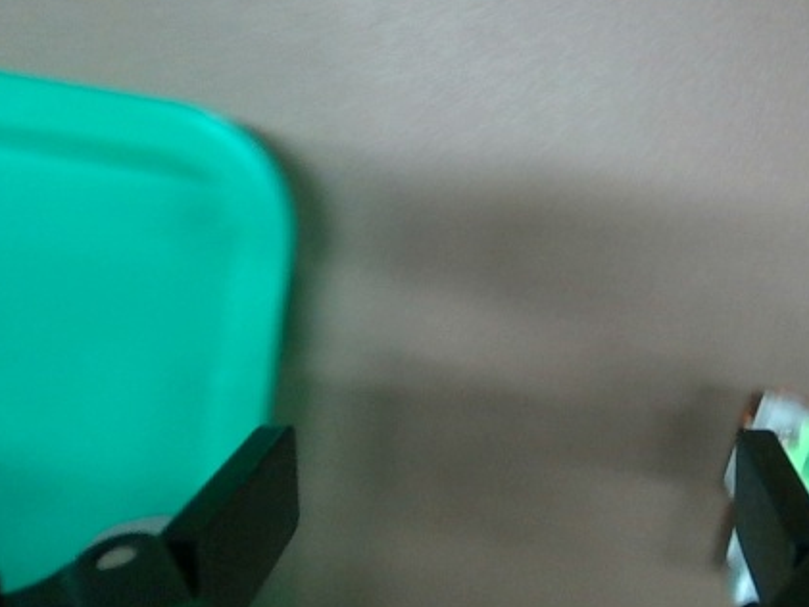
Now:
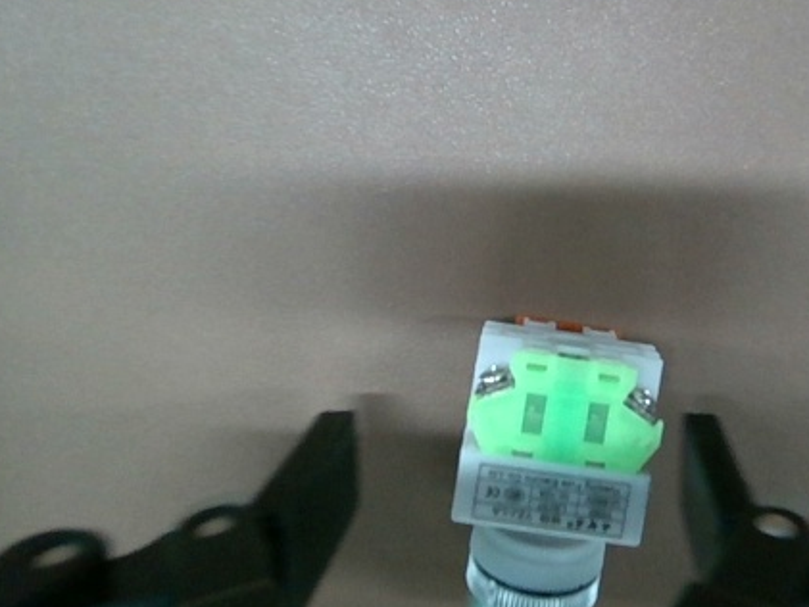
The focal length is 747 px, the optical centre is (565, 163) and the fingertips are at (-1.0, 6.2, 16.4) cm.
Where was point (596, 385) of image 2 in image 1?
out of view
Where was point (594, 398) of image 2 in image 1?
out of view
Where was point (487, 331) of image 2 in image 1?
[768, 399]
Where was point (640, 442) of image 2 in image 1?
out of view
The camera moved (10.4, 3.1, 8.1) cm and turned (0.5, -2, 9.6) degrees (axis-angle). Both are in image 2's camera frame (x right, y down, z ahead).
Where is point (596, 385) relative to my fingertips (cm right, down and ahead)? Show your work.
Match in image 1: out of view, so can't triangulate
Depth ≈ 14.6 cm
Right of the camera = (x - centre x) × depth / focal length = (596 - 565) × 14.6 / 747 = 0.6 cm
Down from the camera = (y - centre y) × depth / focal length = (385 - 163) × 14.6 / 747 = 4.3 cm
Offset = (right, down, depth) - fingertips = (0.6, 4.3, 14.6) - (-1.0, 6.2, 16.4) = (1.6, -1.9, -1.8) cm
If I closed now, would that point be between the fingertips? no
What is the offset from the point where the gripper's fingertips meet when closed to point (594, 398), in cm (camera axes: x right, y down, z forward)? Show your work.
Match in image 1: out of view, so can't triangulate
Depth ≈ 14.6 cm
Right of the camera = (x - centre x) × depth / focal length = (594 - 565) × 14.6 / 747 = 0.6 cm
Down from the camera = (y - centre y) × depth / focal length = (398 - 163) × 14.6 / 747 = 4.6 cm
Offset = (right, down, depth) - fingertips = (0.6, 4.6, 14.6) - (-1.0, 6.2, 16.4) = (1.6, -1.6, -1.8) cm
If I closed now, would that point be between the fingertips? maybe
